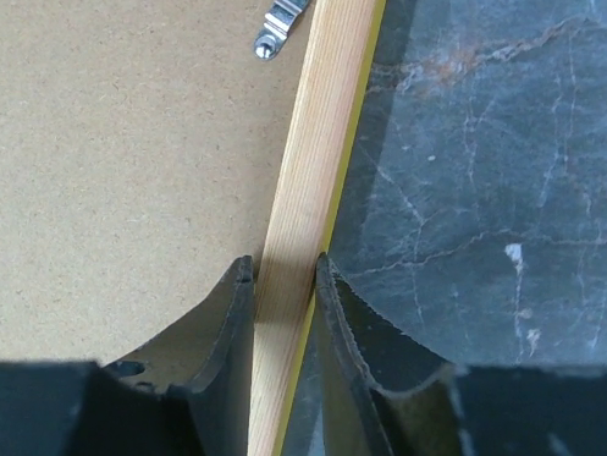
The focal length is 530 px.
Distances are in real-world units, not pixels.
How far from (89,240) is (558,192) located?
0.469 ft

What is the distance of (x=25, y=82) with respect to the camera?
0.166m

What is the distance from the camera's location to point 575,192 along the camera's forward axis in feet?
0.475

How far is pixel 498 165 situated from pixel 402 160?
2.7cm

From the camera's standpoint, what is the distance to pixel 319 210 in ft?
0.480

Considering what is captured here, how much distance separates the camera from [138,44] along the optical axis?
15.9 centimetres

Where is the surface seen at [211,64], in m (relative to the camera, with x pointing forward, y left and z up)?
(0.158, 0.028, 0.050)

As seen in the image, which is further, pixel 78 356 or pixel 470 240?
pixel 78 356

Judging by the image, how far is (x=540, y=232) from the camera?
0.486 ft

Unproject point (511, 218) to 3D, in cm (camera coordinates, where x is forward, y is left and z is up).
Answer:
(14.9, -5.8, 0.3)

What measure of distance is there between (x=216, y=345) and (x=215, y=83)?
0.097m

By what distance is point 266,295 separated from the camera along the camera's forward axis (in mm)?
111

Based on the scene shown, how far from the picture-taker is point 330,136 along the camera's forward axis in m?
0.144

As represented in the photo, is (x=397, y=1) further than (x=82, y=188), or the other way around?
(x=82, y=188)

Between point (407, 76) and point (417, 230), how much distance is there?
0.044 metres

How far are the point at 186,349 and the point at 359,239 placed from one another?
0.278 ft

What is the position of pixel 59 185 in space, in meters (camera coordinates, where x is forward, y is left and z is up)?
(0.169, 0.080, 0.014)

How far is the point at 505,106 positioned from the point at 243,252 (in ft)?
0.287

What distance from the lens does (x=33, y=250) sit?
17.4 cm

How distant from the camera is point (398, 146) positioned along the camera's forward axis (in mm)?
152

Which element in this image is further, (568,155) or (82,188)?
(82,188)
